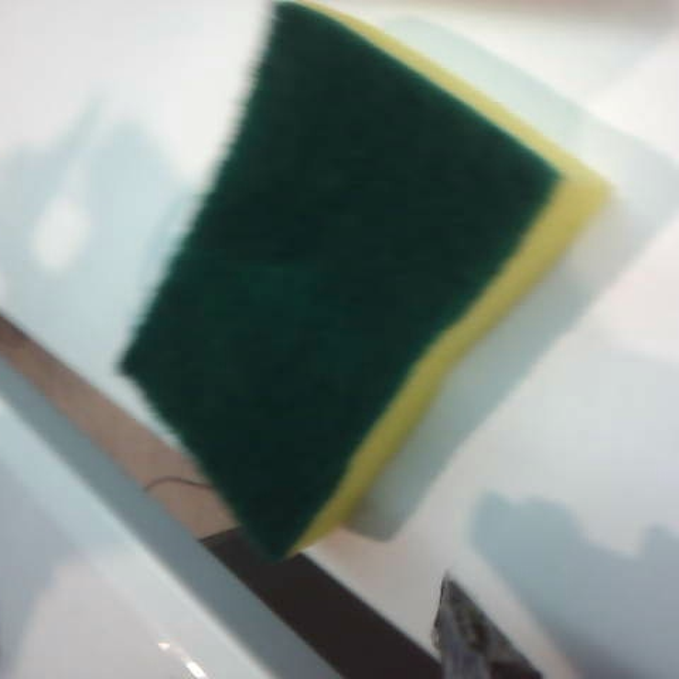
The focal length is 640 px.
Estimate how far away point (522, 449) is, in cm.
13.6
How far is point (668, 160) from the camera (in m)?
0.113
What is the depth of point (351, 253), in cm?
12.7
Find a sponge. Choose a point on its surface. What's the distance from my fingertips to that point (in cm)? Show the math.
Where the fingertips would meet: pixel (219, 588), depth ~ 9.6 cm
Sponge: pixel (382, 208), depth ~ 12.1 cm
Forward = object depth - fingertip depth = 12.1 - 9.6 = 2.5 cm
Right of the fingertips ~ 2.8 cm
Down from the fingertips ~ -6.1 cm
Straight-line distance = sqrt(forward**2 + right**2 + down**2) = sqrt(2.5**2 + 2.8**2 + (-6.1)**2) = 7.2 cm
